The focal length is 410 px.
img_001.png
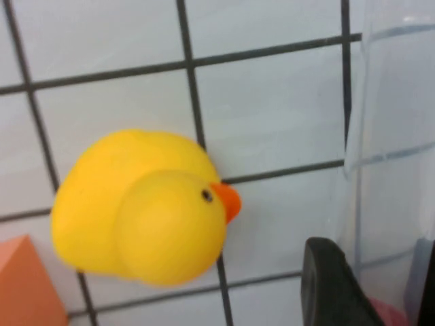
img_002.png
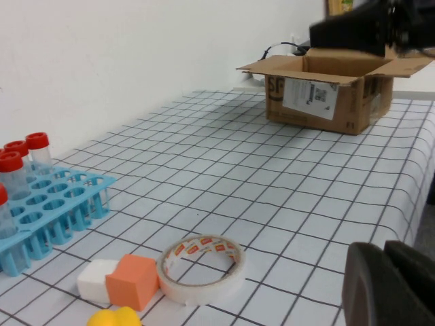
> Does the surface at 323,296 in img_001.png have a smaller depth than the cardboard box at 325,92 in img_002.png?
yes
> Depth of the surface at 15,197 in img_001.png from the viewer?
14.0 centimeters
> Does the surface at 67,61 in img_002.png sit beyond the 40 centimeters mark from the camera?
yes
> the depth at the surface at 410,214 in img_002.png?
53.2 centimeters
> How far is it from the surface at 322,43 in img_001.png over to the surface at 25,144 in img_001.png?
10.0 centimeters
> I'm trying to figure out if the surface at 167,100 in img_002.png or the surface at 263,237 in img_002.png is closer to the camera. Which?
the surface at 263,237 in img_002.png
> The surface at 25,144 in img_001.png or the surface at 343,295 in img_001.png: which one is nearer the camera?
the surface at 343,295 in img_001.png
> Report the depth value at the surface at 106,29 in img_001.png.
12.5 centimeters
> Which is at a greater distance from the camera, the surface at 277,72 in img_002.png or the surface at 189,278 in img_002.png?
the surface at 277,72 in img_002.png
